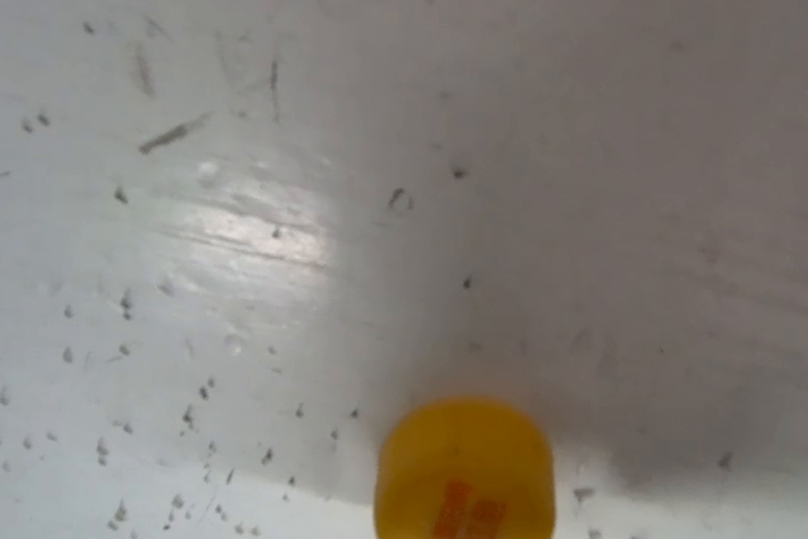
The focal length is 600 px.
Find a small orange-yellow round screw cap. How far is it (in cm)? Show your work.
Location: (462, 465)
Endpoints: (375, 494), (553, 494)
Span in the image = 553 - 375 = 178 px
True span: about 2.8 cm
Distance = focal length * true span / span in the image = 600 * 2.8 / 178 = 9.4 cm
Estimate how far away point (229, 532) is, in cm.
11.1
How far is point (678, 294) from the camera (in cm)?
9.2
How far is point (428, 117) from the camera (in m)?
0.08
